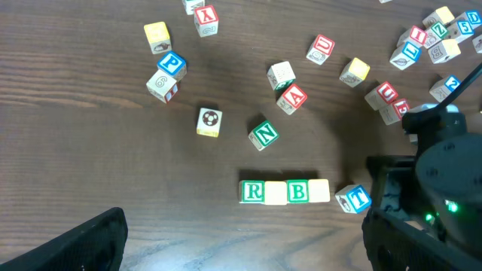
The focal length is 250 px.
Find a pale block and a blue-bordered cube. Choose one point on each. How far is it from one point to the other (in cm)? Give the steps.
Pale block: pixel (275, 187), depth ≈ 32.2 cm
Blue-bordered cube: pixel (171, 64), depth ≈ 33.9 cm
Difference in the image plane ≈ 22.0 cm
Depth difference = 33.9 - 32.2 = 1.7 cm
Distance = √(difference in the image plane² + depth difference²) = √(22.0² + 1.7²) = 22.1 cm
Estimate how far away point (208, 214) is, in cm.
32.9
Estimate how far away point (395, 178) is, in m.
0.257
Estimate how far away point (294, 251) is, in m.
0.335
